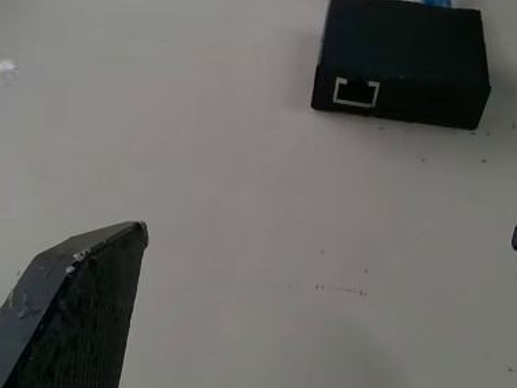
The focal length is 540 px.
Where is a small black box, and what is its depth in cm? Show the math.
Pixel: (398, 59)
Endpoints: (322, 50), (487, 71)
Size in pixels = √((487 − 322)² + (71 − 50)²) = 166 px
True size ≈ 5.6 cm
Depth = focal length × true size ÷ size in pixels = 540 × 5.6 ÷ 166 = 18.2 cm
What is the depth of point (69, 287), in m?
0.068
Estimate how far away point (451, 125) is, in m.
0.186
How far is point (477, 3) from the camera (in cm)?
22.5
